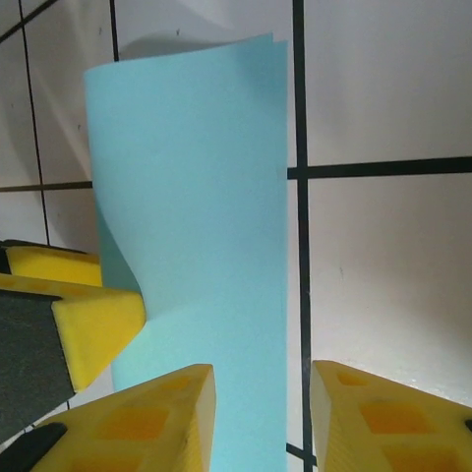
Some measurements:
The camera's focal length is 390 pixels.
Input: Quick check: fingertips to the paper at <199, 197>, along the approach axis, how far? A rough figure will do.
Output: Close to 0.07 m.
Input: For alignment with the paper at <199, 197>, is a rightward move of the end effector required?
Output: no
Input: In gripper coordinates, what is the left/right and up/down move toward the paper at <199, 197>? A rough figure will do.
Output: The gripper should go 0.02 m left and 0.02 m up.
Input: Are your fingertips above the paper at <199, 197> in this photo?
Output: No.
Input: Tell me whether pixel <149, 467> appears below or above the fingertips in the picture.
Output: In the picture, pixel <149, 467> is below the fingertips.
